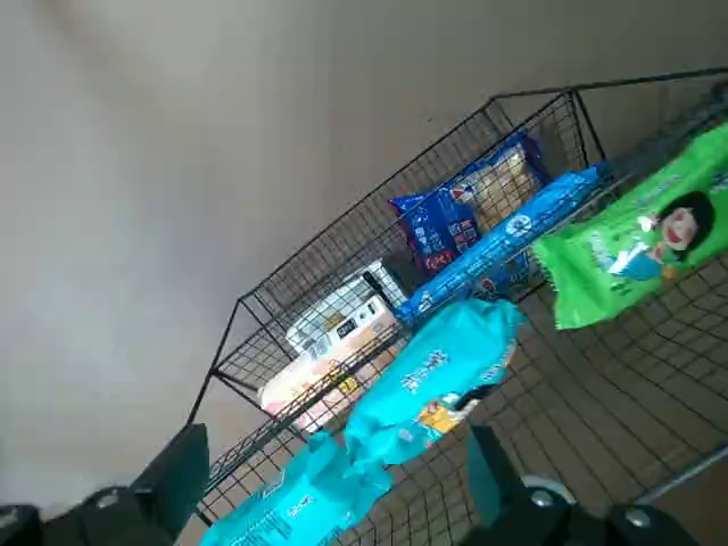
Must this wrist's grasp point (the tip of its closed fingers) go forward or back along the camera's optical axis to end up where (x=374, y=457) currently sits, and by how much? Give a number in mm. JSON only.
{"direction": "forward", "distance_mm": 71}

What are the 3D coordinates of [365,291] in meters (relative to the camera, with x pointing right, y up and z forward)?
(0.000, -0.021, 0.550)

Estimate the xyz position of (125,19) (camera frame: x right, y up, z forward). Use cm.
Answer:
(-31.8, 33.8, 57.9)

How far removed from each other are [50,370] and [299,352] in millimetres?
393

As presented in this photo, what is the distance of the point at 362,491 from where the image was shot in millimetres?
253

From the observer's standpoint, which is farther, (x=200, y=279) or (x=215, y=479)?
(x=200, y=279)

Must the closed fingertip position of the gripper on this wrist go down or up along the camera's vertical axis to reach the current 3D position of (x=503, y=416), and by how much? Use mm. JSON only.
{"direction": "down", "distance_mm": 145}

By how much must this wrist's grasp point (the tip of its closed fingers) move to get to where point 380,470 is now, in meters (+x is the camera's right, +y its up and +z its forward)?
(0.017, -0.060, 0.102)

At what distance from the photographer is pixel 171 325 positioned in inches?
24.91

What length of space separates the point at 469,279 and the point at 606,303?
174 mm

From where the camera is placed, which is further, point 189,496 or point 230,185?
point 230,185

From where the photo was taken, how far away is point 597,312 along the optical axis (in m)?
0.23

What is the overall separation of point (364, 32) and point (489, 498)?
0.59 m

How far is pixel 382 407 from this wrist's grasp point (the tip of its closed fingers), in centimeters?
7.1

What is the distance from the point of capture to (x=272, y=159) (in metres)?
0.59

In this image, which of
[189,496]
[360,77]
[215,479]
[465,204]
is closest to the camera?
[189,496]

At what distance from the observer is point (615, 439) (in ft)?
2.02

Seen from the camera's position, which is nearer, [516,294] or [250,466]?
[516,294]

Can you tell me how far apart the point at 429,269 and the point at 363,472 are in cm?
34.8

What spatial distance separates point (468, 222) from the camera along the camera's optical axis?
0.54 metres

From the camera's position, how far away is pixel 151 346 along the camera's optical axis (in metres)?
0.64

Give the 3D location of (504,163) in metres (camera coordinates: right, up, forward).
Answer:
(0.167, 0.135, 0.530)

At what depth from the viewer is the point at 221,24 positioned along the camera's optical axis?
22.54 inches

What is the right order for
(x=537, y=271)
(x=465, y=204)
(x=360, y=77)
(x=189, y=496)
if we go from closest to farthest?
1. (x=189, y=496)
2. (x=537, y=271)
3. (x=465, y=204)
4. (x=360, y=77)

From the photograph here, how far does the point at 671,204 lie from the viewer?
0.671ft

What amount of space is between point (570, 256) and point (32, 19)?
0.74 meters

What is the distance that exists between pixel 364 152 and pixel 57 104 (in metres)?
0.43
